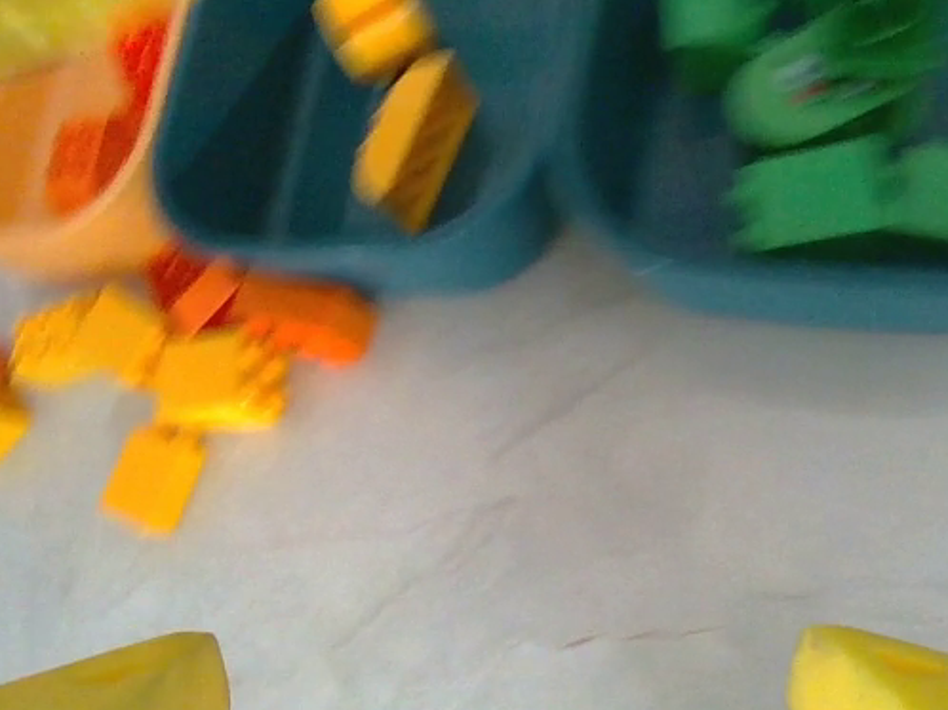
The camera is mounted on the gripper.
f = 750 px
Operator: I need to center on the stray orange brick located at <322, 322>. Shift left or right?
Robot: left
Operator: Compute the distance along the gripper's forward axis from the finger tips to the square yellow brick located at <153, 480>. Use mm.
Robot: approximately 192 mm
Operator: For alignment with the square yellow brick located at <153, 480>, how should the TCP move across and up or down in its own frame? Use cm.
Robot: left 14 cm, down 10 cm
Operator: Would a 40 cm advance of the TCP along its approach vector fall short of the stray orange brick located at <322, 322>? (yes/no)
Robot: no
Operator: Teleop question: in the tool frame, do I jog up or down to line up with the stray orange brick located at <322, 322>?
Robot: down
